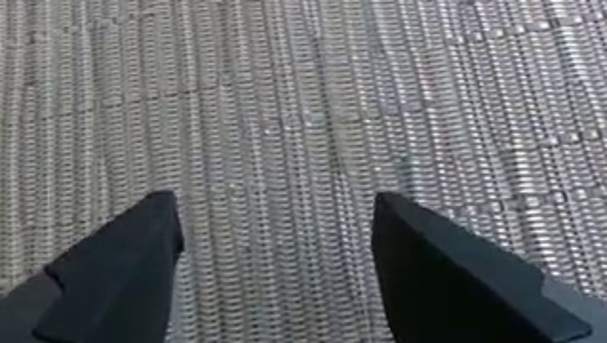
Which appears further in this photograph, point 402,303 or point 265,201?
point 265,201

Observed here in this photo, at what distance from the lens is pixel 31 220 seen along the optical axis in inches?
5.40

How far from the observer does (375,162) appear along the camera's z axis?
0.446ft

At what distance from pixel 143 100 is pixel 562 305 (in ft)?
0.331

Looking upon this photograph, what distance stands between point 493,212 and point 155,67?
82 millimetres

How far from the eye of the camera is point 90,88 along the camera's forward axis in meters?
0.143

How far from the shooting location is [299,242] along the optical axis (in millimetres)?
133

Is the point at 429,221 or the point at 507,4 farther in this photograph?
the point at 507,4

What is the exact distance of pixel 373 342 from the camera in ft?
0.421

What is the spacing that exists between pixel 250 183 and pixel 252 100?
0.019m

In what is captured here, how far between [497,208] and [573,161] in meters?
0.019

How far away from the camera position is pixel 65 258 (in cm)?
7.6

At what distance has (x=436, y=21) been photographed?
142 mm

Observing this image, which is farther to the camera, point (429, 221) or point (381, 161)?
point (381, 161)

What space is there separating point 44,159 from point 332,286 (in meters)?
0.072

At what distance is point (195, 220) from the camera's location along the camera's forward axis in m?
0.136

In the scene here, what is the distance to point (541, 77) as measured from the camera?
0.137 m

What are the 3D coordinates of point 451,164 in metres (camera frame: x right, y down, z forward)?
(0.031, -0.002, 0.134)

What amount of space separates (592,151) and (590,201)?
1.1 centimetres

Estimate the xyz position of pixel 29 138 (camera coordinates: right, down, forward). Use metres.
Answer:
(-0.065, -0.008, 0.141)

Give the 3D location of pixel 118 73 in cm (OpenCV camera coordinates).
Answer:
(-4.4, -2.3, 14.4)
